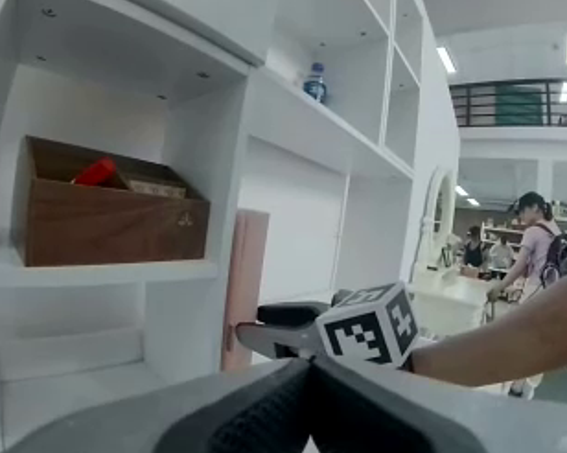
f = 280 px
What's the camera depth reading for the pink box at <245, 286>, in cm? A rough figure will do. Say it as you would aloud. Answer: thirty-five centimetres
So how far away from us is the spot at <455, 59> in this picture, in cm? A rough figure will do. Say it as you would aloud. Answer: three hundred eighty-three centimetres
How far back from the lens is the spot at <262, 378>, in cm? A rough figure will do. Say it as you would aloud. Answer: nine centimetres
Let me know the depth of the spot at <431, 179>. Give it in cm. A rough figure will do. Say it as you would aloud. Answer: one hundred seventy-two centimetres
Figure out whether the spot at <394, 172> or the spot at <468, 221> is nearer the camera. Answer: the spot at <394, 172>
